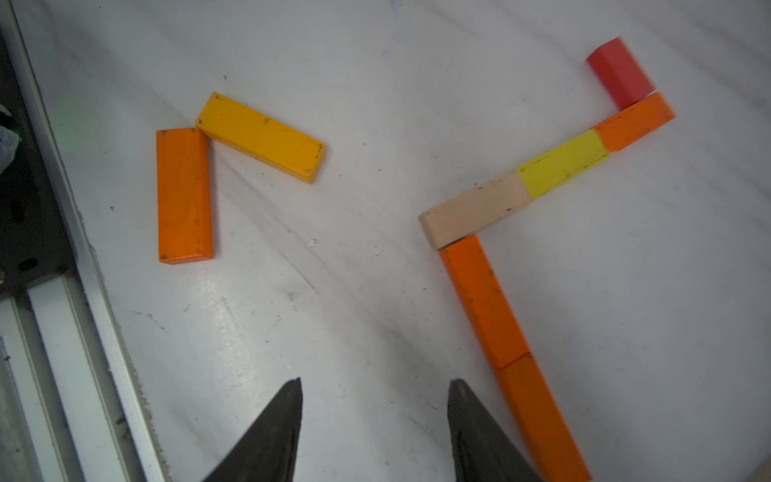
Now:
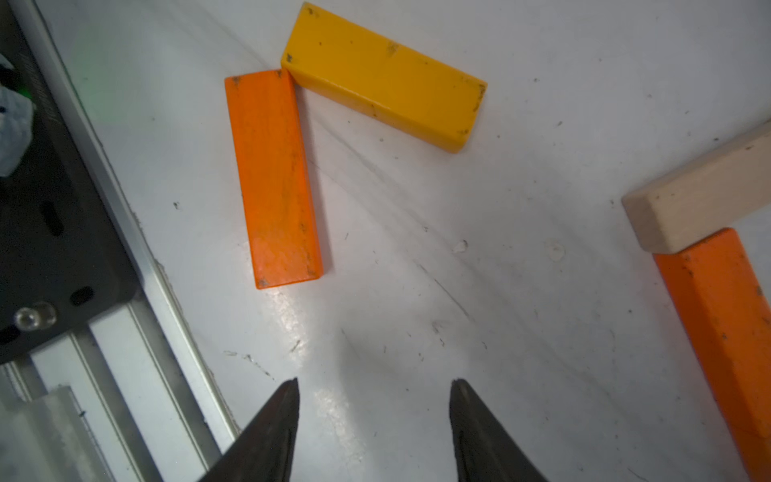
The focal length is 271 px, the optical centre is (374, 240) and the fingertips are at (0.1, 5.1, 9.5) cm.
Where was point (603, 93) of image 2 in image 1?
[406, 154]
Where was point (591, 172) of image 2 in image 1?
[399, 200]
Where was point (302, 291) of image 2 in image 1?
[196, 269]
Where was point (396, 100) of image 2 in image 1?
[266, 150]
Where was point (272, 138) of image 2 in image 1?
[183, 167]
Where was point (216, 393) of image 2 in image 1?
[121, 343]
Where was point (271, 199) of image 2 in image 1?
[177, 204]
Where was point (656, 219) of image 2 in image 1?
[428, 226]
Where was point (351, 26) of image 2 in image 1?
[242, 107]
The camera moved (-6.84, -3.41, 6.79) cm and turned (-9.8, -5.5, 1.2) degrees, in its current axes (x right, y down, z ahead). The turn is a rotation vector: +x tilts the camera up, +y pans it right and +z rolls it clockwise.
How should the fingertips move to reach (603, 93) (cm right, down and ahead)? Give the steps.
In image 1: (406, 154)
Lens distortion: small
With the camera's turn undone = (406, 154) rotated by (9.8, 5.5, -1.2) degrees = (434, 96)
Parallax in x = 434 − 603 = -169 px
Pixels from centre = 434 − 374 = 60 px
Depth = (focal length × move right − pixels from centre × move ahead) / parallax = (271 × (-6.84) − 60 × 6.79) / (-169) = (-1853.64 − 407.4) / (-169) = -2261.04 / (-169) = 13.4 cm
Right of the camera ≈ 11.4 cm
Down from the camera ≈ -6.8 cm
From the fingertips = (right, down, depth) − fingertips = (11.4, -6.8, 13.4) − (0.1, 5.1, 9.5) = (11.3, -11.9, 3.9) cm
Is that point where the fingertips would close? no
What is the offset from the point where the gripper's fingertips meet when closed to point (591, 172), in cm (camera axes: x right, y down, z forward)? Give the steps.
In image 1: (399, 200)
Lens distortion: small
With the camera's turn undone = (399, 200) rotated by (9.8, 5.5, -1.2) degrees = (426, 149)
Parallax in x = 426 − 591 = -165 px
Pixels from centre = 426 − 374 = 52 px
Depth = (focal length × move right − pixels from centre × move ahead) / parallax = (271 × (-6.84) − 52 × 6.79) / (-165) = (-1853.64 − 353.08) / (-165) = -2206.72 / (-165) = 13.4 cm
Right of the camera ≈ 10.8 cm
Down from the camera ≈ -3.1 cm
From the fingertips = (right, down, depth) − fingertips = (10.8, -3.1, 13.4) − (0.1, 5.1, 9.5) = (10.7, -8.2, 3.9) cm
Is that point where the fingertips would close? no
